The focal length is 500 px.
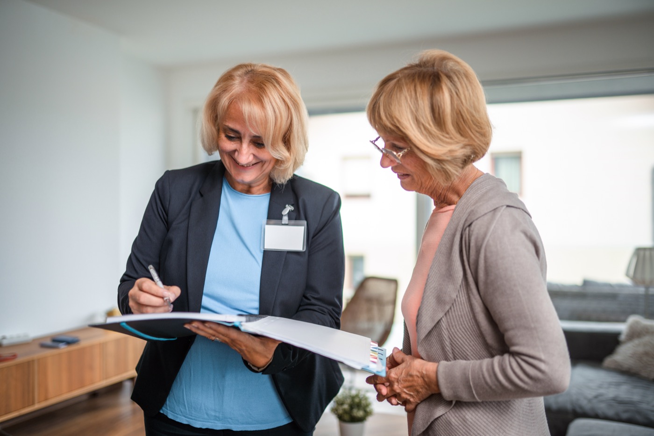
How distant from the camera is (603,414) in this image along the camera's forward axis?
10.7ft

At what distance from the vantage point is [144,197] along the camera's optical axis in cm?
523

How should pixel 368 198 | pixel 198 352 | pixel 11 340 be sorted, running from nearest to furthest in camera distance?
pixel 198 352 → pixel 11 340 → pixel 368 198

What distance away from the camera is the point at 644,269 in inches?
168

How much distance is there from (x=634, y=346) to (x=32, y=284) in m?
4.64

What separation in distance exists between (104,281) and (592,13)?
4.70m

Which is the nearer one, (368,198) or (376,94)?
(376,94)

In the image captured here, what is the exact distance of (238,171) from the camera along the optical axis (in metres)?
1.40

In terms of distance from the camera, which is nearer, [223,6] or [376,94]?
[376,94]

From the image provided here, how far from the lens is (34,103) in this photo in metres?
3.84

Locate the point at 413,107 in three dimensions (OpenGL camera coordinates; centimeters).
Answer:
(18, 23, -106)

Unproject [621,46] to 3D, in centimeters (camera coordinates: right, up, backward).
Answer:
(244, 142, -418)

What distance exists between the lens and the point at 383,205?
5.23 m

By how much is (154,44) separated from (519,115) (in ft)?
11.5

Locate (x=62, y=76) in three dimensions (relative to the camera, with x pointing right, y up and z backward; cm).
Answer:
(-214, 114, -408)

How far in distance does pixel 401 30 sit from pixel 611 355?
3215mm

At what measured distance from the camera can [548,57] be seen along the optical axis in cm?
436

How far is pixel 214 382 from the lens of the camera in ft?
4.38

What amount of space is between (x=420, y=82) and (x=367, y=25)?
137 inches

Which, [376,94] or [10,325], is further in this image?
[10,325]

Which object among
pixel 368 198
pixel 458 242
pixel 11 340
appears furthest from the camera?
pixel 368 198

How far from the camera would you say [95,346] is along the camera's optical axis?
387 centimetres

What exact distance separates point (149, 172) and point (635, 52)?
4.65 meters
